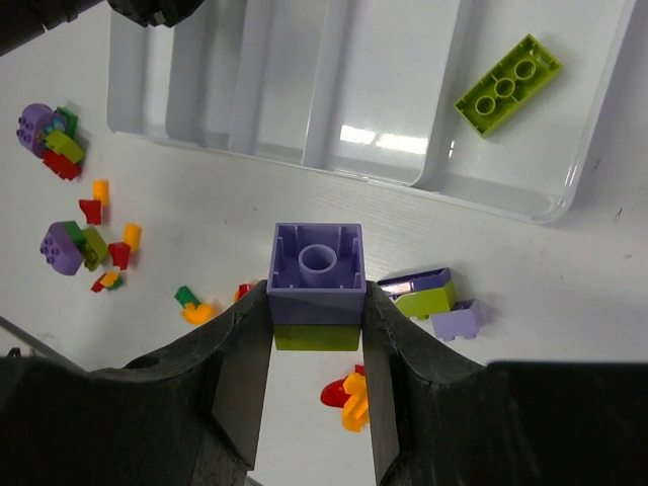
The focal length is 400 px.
[request] Seen from the camera, is the motion right or left when the hand shifts sideways from where the purple lego at x=316, y=282 is to where the purple brick at x=462, y=321 is?
[reply] right
[request] Someone ordered these by distance from the lens, farthest first: the purple lego at x=316, y=282, then the purple brick at x=462, y=321. Is that correct or wrong?
[reply] wrong
[request] Which direction, left or right in the image, do you nudge the purple brick at x=462, y=321 to move it farther from the purple lego at x=316, y=282?
[reply] right
